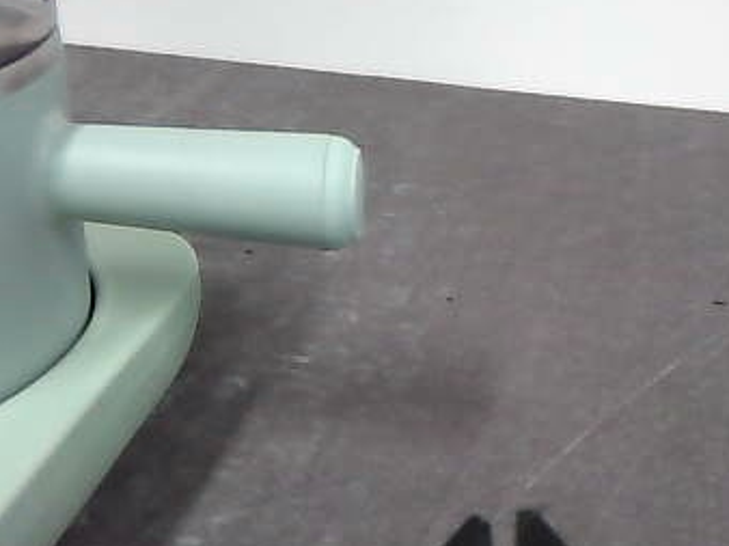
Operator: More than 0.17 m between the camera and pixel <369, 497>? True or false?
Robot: true
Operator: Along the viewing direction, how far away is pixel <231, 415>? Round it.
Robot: 0.36 m
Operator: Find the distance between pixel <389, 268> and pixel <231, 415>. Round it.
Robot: 0.13 m
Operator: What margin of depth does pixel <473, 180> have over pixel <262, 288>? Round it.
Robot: 0.12 m
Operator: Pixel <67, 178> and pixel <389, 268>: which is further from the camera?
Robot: pixel <389, 268>
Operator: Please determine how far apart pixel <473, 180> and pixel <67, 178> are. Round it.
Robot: 0.33 m
